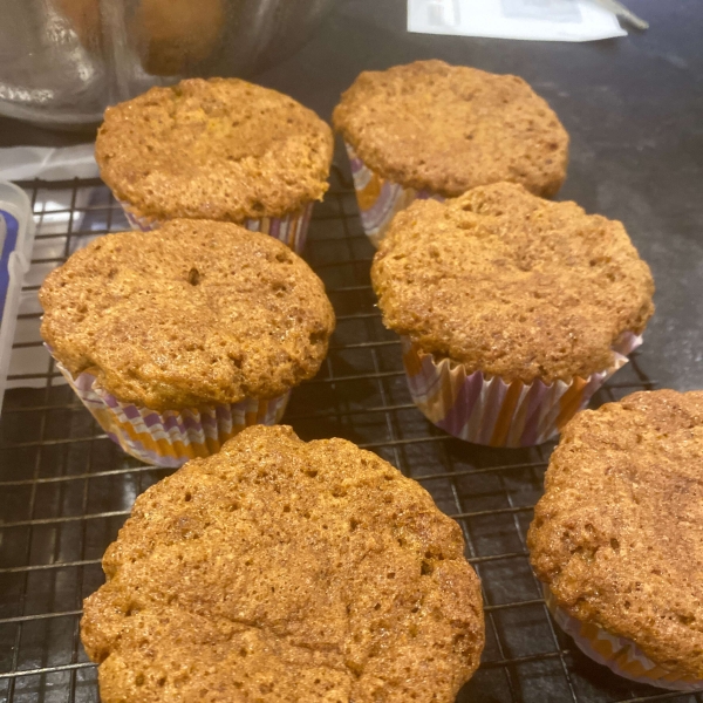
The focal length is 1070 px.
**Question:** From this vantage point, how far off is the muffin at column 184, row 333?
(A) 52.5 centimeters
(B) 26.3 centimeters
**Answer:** (B)

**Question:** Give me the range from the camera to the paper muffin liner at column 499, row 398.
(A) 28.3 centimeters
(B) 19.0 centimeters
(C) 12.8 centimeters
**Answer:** (A)

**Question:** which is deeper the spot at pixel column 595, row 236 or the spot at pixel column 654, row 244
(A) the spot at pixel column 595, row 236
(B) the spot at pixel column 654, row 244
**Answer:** (B)

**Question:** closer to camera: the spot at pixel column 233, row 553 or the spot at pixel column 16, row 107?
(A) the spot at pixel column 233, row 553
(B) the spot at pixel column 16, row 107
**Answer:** (A)

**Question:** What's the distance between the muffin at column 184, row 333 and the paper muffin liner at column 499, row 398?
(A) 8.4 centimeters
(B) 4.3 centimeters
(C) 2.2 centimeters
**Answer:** (A)

